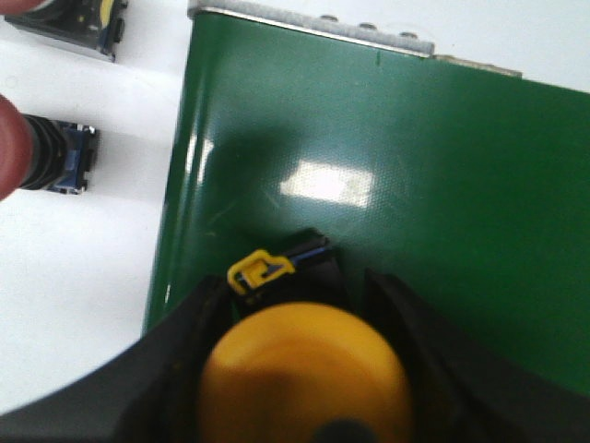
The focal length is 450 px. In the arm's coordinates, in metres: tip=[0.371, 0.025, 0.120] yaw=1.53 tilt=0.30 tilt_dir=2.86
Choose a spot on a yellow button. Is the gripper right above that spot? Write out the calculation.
Yellow button: pixel (304, 369)
Going straight down, the gripper lands at: (294, 332)
Offset right in the picture ≈ -0.002 m
Offset up in the picture ≈ 0.005 m, after correcting for the viewing angle (in raw pixels, the point is below the landing spot)
Picture right, in the arm's axes = (cos(yaw), sin(yaw)) = (cos(1.53), sin(1.53)) = (0.041, 0.999)
Picture up, in the arm's axes = (-sin(yaw), cos(yaw)) = (-0.999, 0.041)
Move = offset right × picture right + offset up × picture up = -0.002 × (0.041, 0.999) + 0.005 × (-0.999, 0.041) = (-0.005, -0.002) m
Goal = tip + move = (0.371, 0.025) + (-0.005, -0.002) = (0.366, 0.023) m
Length of the move = √((-0.005)² + (-0.002)²) = 0.005 m
Lined up (within 0.02 m)? 0.005 < 0.02, so yes
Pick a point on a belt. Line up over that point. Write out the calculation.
Belt: pixel (415, 184)
Going straight down, the gripper lands at: (294, 332)
Offset right in the picture ≈ 0.043 m
Offset up in the picture ≈ 0.038 m
Picture right, in the arm's axes = (cos(yaw), sin(yaw)) = (cos(1.53), sin(1.53)) = (0.041, 0.999)
Picture up, in the arm's axes = (-sin(yaw), cos(yaw)) = (-0.999, 0.041)
Move = offset right × picture right + offset up × picture up = 0.043 × (0.041, 0.999) + 0.038 × (-0.999, 0.041) = (-0.036, 0.045) m
Goal = tip + move = (0.371, 0.025) + (-0.036, 0.045) = (0.335, 0.070) m
Length of the move = √((-0.036)² + 0.045²) = 0.058 m
Already lined up (within 0.02 m)? 0.058 ≥ 0.02, so no
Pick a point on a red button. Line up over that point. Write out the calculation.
Red button: pixel (41, 156)
Going straight down, the gripper lands at: (294, 332)
Offset right in the picture ≈ -0.086 m
Offset up in the picture ≈ 0.043 m
Picture right, in the arm's axes = (cos(yaw), sin(yaw)) = (cos(1.53), sin(1.53)) = (0.041, 0.999)
Picture up, in the arm's axes = (-sin(yaw), cos(yaw)) = (-0.999, 0.041)
Move = offset right × picture right + offset up × picture up = -0.086 × (0.041, 0.999) + 0.043 × (-0.999, 0.041) = (-0.046, -0.084) m
Goal = tip + move = (0.371, 0.025) + (-0.046, -0.084) = (0.325, -0.059) m
Length of the move = √((-0.046)² + (-0.084)²) = 0.096 m
Already lined up (within 0.02 m)? 0.096 ≥ 0.02, so no
